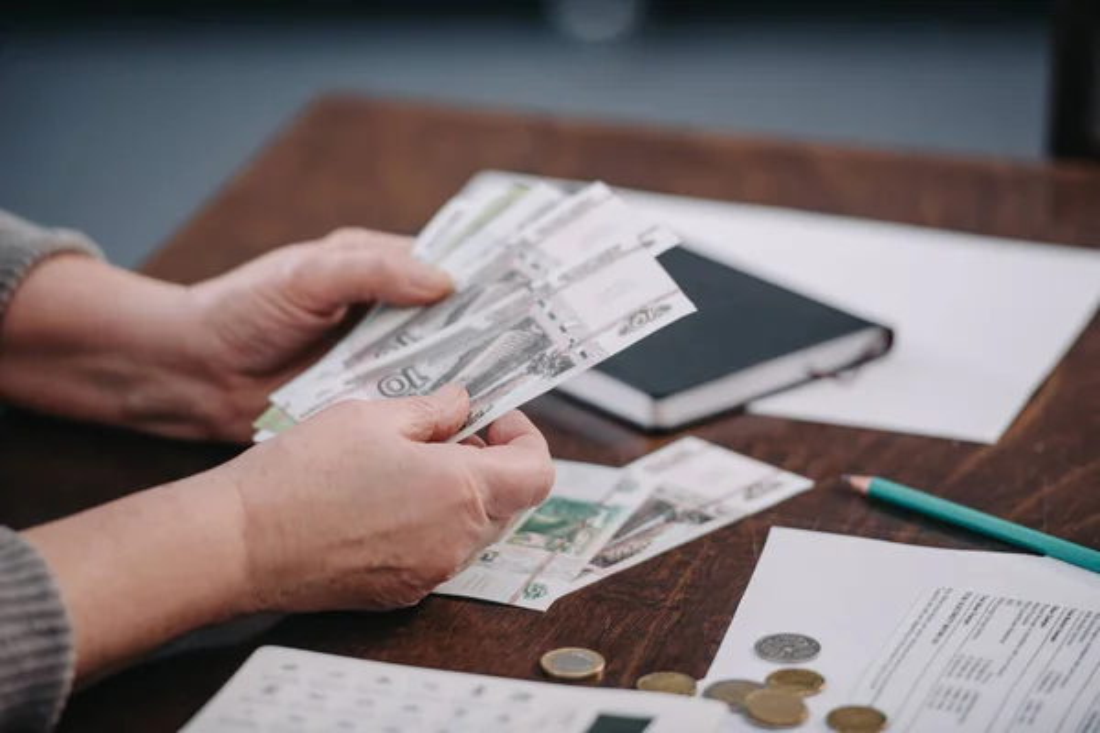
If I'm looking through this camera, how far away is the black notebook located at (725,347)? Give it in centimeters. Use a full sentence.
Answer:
In camera coordinates, the black notebook located at (725,347) has a depth of 97cm.
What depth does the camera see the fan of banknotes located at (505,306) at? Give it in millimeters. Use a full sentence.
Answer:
In this image, the depth of the fan of banknotes located at (505,306) is roughly 917mm.
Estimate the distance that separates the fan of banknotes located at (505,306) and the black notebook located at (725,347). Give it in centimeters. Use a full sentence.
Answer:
In the real scene, the fan of banknotes located at (505,306) and the black notebook located at (725,347) are separated by 10cm, point to point.
